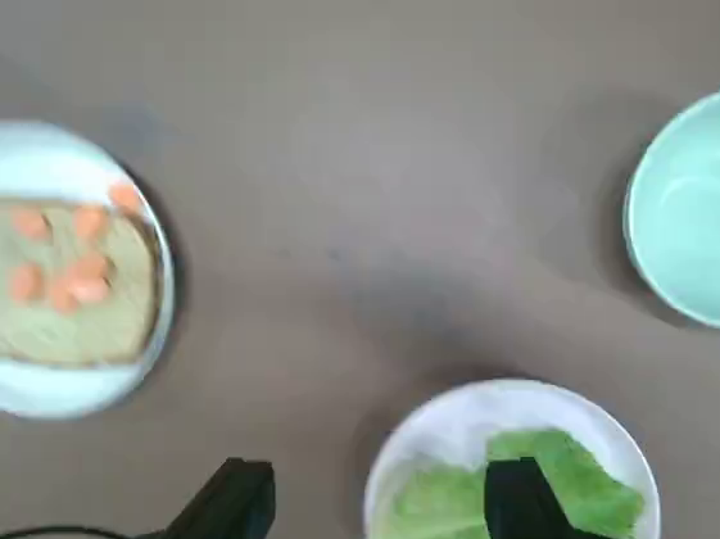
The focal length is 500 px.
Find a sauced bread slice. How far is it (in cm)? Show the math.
Position in the image: (107, 330)
Endpoints: (79, 234), (79, 366)
Span in the image = 366 - 234 = 132 px
Real span ≈ 8.6 cm
Distance from the camera = focal length * real span / span in the image = 500 * 8.6 / 132 = 32.6 cm
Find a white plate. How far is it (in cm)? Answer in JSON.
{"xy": [452, 426], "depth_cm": 32.3}
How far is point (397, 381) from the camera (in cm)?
33.0
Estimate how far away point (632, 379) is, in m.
0.32
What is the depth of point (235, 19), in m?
0.31
